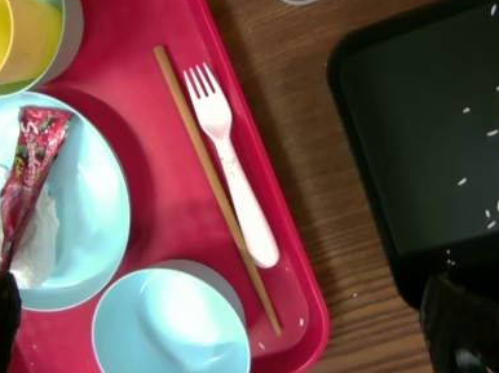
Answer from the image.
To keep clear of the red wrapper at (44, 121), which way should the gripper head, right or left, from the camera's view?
right
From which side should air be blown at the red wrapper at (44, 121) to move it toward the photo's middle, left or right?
left
